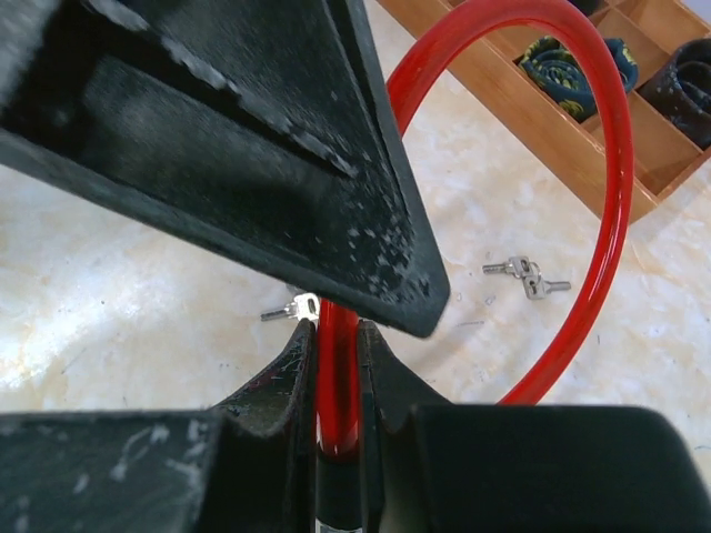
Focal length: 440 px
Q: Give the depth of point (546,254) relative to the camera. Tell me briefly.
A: 35.8 cm from the camera.
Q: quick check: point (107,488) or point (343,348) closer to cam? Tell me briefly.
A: It's point (107,488).
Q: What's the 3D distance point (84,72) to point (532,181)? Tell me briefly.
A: Roughly 38.5 cm.
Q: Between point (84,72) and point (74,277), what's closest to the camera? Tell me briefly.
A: The closer one is point (84,72).
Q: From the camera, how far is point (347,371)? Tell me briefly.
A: 12.6 cm.
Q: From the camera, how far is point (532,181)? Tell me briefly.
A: Looks like 38.7 cm.
